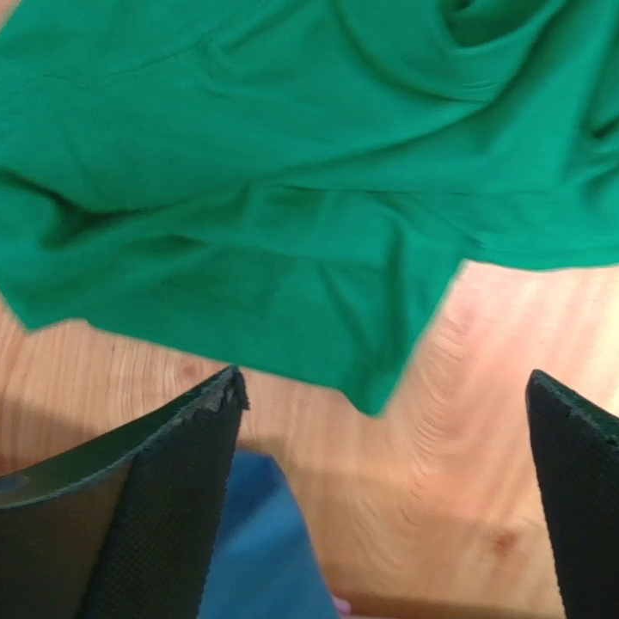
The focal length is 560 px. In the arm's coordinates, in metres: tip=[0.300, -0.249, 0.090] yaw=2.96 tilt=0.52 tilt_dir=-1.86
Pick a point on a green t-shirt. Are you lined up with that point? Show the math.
Green t-shirt: pixel (248, 162)
Going straight down, the gripper lands at: (375, 291)
Error right in the image ≈ -0.046 m
Error up in the image ≈ 0.051 m
Image right, in the arm's axes = (cos(yaw), sin(yaw)) = (cos(2.96), sin(2.96)) = (-0.984, 0.181)
Image up, in the arm's axes = (-sin(yaw), cos(yaw)) = (-0.181, -0.984)
Move = error right × image right + error up × image up = -0.046 × (-0.984, 0.181) + 0.051 × (-0.181, -0.984) = (0.036, -0.059) m
Goal = tip + move = (0.300, -0.249) + (0.036, -0.059) = (0.336, -0.308) m
Length of the move = √(0.036² + (-0.059)²) = 0.069 m
Lined up (within 0.02 m)? 0.069 ≥ 0.02, so no
